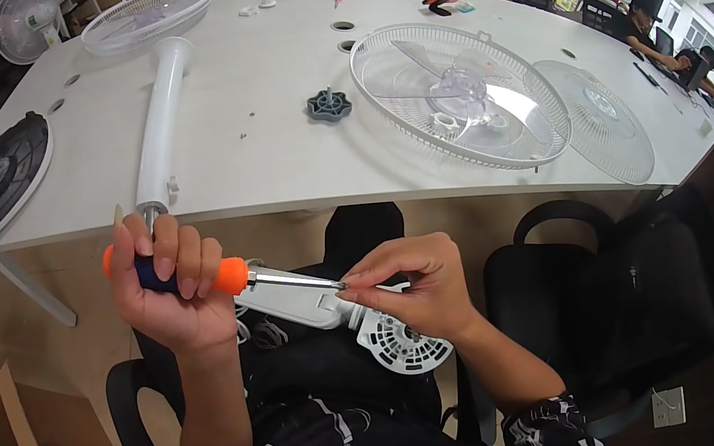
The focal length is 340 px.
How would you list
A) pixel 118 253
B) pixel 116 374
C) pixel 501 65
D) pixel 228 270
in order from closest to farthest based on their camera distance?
pixel 118 253 < pixel 228 270 < pixel 116 374 < pixel 501 65

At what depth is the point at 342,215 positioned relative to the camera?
1198 millimetres

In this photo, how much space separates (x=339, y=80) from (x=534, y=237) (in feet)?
2.286

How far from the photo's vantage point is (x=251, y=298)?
20.57 inches

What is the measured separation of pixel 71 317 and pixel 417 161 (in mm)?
1390

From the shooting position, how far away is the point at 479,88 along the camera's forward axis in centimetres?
60.3

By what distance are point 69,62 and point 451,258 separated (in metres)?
1.350

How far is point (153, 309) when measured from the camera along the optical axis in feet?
0.603

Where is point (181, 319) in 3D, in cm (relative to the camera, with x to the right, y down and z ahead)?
(-11.7, 6.5, 19.9)

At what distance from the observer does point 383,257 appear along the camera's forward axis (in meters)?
0.257

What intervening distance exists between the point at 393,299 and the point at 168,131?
0.473 m

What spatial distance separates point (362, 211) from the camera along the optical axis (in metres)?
1.206

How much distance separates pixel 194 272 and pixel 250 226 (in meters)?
1.145

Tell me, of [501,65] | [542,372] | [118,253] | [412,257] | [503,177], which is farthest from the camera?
[501,65]

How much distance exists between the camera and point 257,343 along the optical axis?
589 millimetres

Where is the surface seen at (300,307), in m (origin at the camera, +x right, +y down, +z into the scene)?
(-0.080, 0.122, 0.476)

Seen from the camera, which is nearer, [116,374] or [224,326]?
[224,326]

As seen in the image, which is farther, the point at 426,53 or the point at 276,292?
the point at 426,53

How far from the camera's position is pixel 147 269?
0.620 feet

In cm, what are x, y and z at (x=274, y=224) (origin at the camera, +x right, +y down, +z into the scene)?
(-33.2, 0.4, 134.2)

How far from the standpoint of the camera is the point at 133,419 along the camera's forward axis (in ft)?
1.173

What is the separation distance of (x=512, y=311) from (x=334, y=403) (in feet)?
2.127

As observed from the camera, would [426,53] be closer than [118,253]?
No
